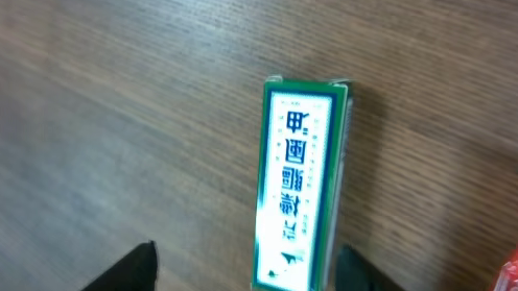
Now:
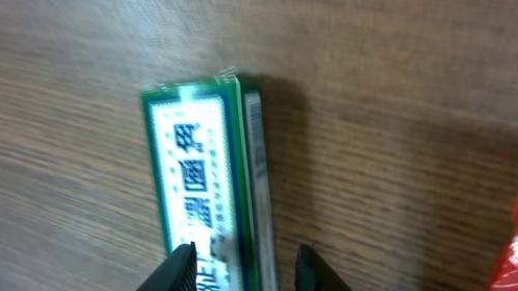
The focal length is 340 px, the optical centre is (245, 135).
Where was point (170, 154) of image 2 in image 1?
[280, 132]
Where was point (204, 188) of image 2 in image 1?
[301, 162]
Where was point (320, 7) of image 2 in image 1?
[413, 39]
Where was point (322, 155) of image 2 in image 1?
[388, 154]
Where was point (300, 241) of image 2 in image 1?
[355, 218]
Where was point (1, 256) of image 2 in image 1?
[96, 185]
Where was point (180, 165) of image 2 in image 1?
[286, 141]
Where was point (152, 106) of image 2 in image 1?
[274, 94]
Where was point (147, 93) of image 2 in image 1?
[271, 83]
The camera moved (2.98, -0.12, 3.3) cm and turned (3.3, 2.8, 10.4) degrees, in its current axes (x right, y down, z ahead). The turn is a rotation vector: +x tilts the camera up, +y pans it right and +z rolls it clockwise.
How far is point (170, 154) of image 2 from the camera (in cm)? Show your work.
Same point in image 1: (280, 132)
Lens distortion: small
With the camera's turn undone = (280, 132) rotated by (-3.3, -2.8, -10.4) degrees = (264, 147)
Parallax in x = 264 − 170 = 94 px
Pixels from centre = 264 − 245 = 19 px
Depth = (focal length × move right − pixels from centre × move ahead) ÷ parallax = (340 × 2.98 − 19 × 3.3) ÷ 94 = (1013.2 − 62.7) ÷ 94 = 950.5 ÷ 94 = 10.1 cm
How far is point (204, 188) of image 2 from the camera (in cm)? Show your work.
Same point in image 1: (301, 162)
Lens distortion: small
With the camera's turn undone = (301, 162) rotated by (-3.3, -2.8, -10.4) degrees = (290, 172)
Parallax in x = 290 − 204 = 86 px
Pixels from centre = 290 − 245 = 45 px
Depth = (focal length × move right − pixels from centre × move ahead) ÷ parallax = (340 × 2.98 − 45 × 3.3) ÷ 86 = (1013.2 − 148.5) ÷ 86 = 864.7 ÷ 86 = 10.1 cm
